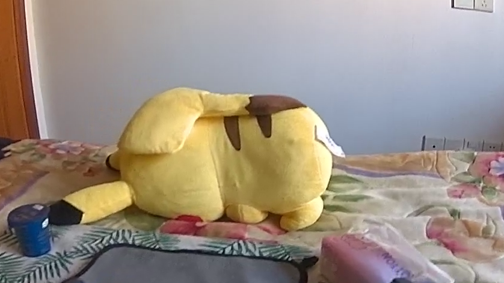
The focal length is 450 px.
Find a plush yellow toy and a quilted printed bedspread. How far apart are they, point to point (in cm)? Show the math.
Plush yellow toy: at (202, 154), depth ~ 73.4 cm
Quilted printed bedspread: at (490, 216), depth ~ 70.7 cm
Gap in the image plane ~ 52.0 cm
Depth gap = 73.4 - 70.7 = 2.7 cm
Straight-line distance = sqrt(gap in the image plane**2 + depth gap**2) = sqrt(52.0**2 + 2.7**2) = 52.1 cm
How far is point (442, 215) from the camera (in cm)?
73.5
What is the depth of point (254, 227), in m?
0.732
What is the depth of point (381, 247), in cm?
50.5
